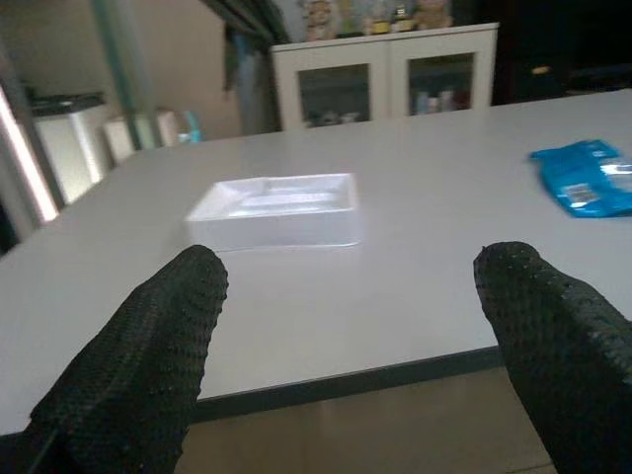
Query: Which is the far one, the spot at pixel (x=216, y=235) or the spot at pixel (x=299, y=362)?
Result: the spot at pixel (x=216, y=235)
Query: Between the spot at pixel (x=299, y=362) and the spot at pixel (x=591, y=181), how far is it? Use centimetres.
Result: 32.5 cm
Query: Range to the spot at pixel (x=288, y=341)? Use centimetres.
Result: 24.8 cm
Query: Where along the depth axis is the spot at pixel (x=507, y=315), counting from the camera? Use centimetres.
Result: 8.7 cm
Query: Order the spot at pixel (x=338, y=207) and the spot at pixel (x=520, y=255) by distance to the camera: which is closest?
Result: the spot at pixel (x=520, y=255)
